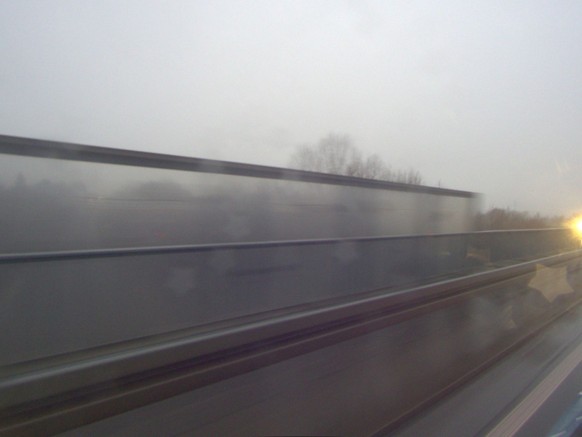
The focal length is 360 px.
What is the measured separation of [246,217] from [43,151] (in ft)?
6.07

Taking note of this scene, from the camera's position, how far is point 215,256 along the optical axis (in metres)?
3.73

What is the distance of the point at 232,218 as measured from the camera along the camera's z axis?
12.6 feet

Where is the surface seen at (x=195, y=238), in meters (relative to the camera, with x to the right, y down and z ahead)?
(-0.95, 0.19, 3.63)

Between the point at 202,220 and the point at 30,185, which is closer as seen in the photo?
the point at 30,185

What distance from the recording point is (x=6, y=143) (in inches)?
104

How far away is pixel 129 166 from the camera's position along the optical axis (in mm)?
3220

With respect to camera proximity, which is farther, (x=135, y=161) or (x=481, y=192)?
(x=481, y=192)

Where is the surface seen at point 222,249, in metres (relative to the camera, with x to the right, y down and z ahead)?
(-0.69, 0.30, 3.67)

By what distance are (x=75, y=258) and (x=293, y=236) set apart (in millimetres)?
2271

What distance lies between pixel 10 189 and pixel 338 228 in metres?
3.56

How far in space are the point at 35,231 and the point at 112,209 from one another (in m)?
0.56

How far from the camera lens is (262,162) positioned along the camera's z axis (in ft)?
13.6

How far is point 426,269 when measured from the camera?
6477 millimetres

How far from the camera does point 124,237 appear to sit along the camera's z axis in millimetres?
3196

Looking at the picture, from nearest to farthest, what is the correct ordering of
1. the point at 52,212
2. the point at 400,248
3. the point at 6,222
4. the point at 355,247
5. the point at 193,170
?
the point at 6,222 < the point at 52,212 < the point at 193,170 < the point at 355,247 < the point at 400,248

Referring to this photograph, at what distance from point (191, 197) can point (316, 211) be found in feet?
5.52

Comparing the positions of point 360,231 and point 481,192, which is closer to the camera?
point 360,231

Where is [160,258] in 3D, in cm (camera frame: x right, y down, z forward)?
(-117, 34, 328)

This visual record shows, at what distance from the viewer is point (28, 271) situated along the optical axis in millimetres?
2699

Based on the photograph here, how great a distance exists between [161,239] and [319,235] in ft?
6.28

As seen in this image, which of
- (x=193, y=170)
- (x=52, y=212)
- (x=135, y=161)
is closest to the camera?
(x=52, y=212)

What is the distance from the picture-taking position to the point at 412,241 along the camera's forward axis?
597cm
